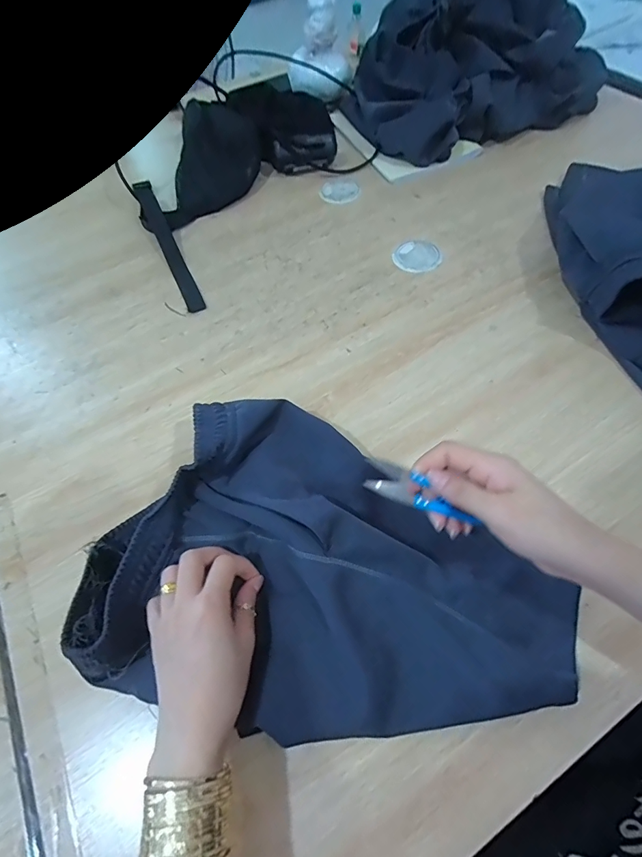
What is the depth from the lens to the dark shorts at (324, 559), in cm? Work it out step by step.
Edges: (101, 536), (577, 700)
Actual span across the line of sight ≈ 40.9 cm
Span in pixels = √((577 − 101)² + (700 − 536)²) = 503 px
Focal length ≈ 410 px
Distance from the camera = focal length × actual span ÷ span in pixels = 410 × 40.9 ÷ 503 = 33.3 cm
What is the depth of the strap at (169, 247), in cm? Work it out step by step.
Edges: (137, 183), (197, 312)
Actual span across the line of sight ≈ 21.3 cm
Span in pixels = √((197 − 137)² + (312 − 183)²) = 142 px
Distance from the camera = focal length × actual span ÷ span in pixels = 410 × 21.3 ÷ 142 = 61.5 cm
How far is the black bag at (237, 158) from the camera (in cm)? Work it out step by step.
Edges: (165, 216), (337, 144)
Actual span across the line of sight ≈ 31.2 cm
Span in pixels = √((337 − 165)² + (216 − 144)²) = 186 px
Distance from the camera = focal length × actual span ÷ span in pixels = 410 × 31.2 ÷ 186 = 68.8 cm
